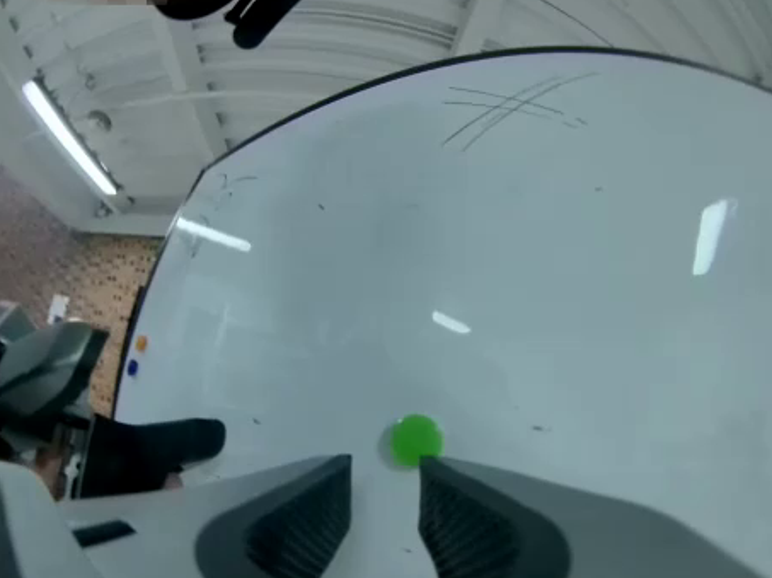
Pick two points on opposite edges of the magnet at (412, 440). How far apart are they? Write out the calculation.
True size ≈ 3.1 cm
Edges: (391, 451), (437, 428)
Size in pixels = √((437 - 391)² + (451 - 428)²) = 51 px
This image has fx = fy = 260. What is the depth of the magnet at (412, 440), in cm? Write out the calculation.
Distance = focal length × true size / size in pixels = 260 × 3.1 / 51 = 15.8 cm
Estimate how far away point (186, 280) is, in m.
0.327
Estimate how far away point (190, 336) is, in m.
0.277
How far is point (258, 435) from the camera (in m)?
0.193
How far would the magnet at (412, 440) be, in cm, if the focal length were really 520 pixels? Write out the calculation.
Distance = focal length × true size / size in pixels = 520 × 3.1 / 51 = 31.6 cm
